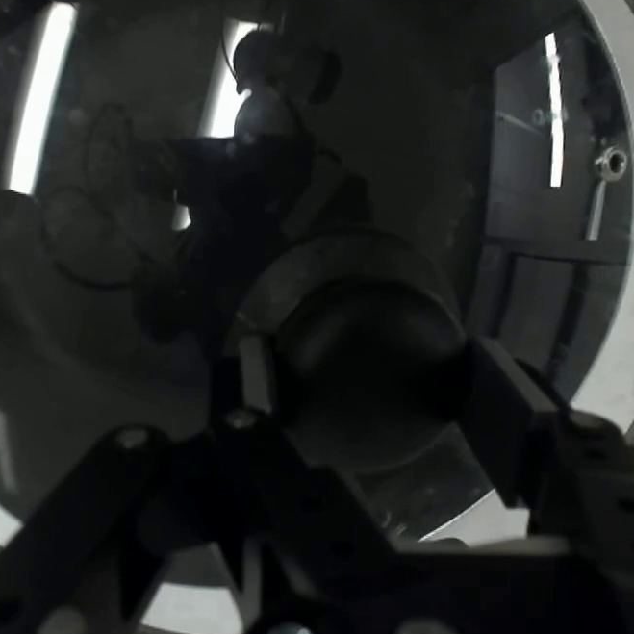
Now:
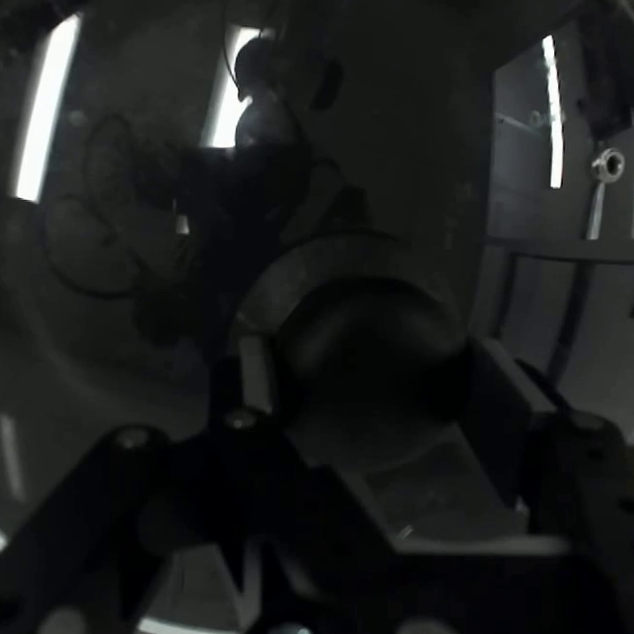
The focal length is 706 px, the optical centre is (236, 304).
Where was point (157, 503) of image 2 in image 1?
on the gripper
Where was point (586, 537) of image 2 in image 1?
on the gripper
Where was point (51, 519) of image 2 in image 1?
on the gripper
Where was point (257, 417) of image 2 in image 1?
on the gripper
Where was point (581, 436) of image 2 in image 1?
on the gripper
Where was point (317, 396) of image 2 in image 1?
moved
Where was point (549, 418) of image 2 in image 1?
on the gripper
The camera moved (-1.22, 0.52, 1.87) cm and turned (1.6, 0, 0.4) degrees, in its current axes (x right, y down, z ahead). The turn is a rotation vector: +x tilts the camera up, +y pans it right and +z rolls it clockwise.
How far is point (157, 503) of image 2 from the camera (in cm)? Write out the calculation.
Same point in image 1: it moves with the camera, so can't triangulate
Depth by eye ~ 11.1 cm
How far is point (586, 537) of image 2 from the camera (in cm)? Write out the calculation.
Same point in image 1: it moves with the camera, so can't triangulate
Depth by eye ~ 9.3 cm
